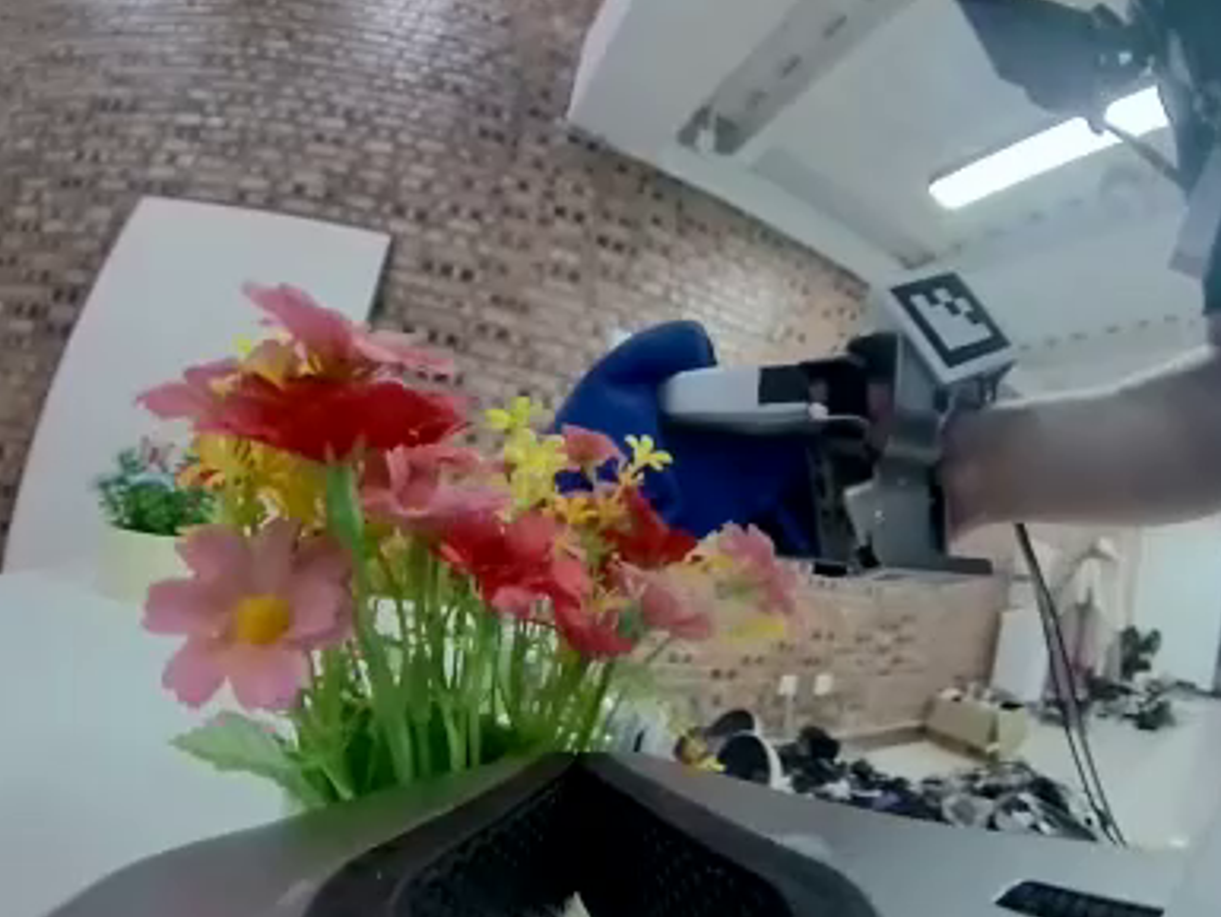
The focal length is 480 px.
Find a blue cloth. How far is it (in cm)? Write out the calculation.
Location: (721, 480)
Edges: (606, 358), (813, 531)
Span in pixels = √((813 - 606)² + (531 - 358)²) = 270 px
Real span ≈ 14.1 cm
Distance = focal length × real span / span in pixels = 480 × 14.1 / 270 = 25.1 cm
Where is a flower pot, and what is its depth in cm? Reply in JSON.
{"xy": [134, 560], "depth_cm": 43.3}
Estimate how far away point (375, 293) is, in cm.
131.2
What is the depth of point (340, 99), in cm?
129.2
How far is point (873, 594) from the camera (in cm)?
215.8
